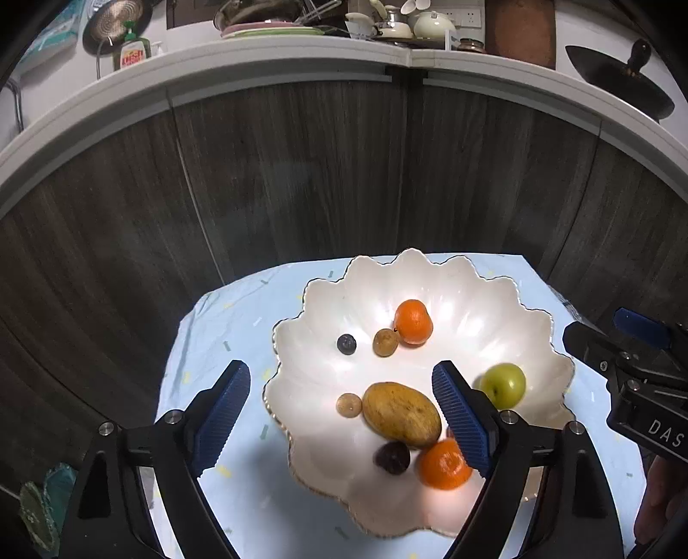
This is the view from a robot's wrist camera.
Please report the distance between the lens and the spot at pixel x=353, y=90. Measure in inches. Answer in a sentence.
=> In camera coordinates, the spot at pixel x=353, y=90 has a depth of 14.0 in.
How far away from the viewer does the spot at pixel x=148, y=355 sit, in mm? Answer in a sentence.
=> Seen from the camera, the spot at pixel x=148, y=355 lies at a depth of 368 mm.
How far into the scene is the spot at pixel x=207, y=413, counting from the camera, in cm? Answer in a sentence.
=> The estimated depth of the spot at pixel x=207, y=413 from the camera is 7.2 cm.
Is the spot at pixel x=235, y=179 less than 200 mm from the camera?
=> No
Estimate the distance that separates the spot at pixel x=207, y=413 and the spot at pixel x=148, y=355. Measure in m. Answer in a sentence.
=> The distance from the spot at pixel x=207, y=413 to the spot at pixel x=148, y=355 is 0.426 m.
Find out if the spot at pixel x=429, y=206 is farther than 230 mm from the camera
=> Yes
